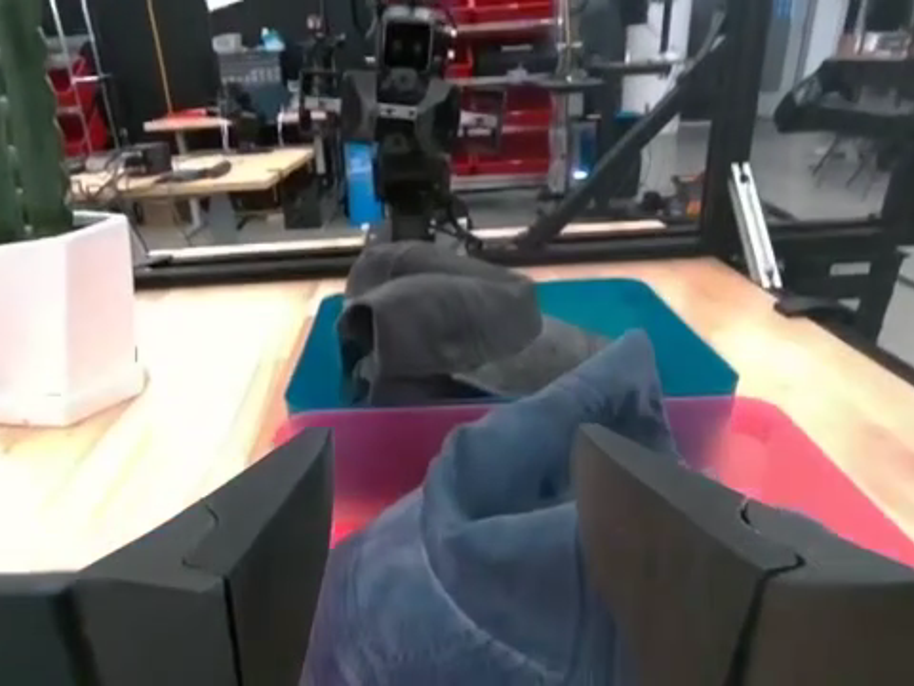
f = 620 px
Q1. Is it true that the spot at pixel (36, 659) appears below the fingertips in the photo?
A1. Yes.

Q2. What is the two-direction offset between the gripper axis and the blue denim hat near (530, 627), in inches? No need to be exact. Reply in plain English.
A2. 1 inch to the right and 4 inches down in the tool frame.

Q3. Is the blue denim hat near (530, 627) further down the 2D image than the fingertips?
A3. Yes.

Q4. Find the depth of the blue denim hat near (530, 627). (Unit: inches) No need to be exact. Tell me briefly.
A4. Roughly 8 inches.

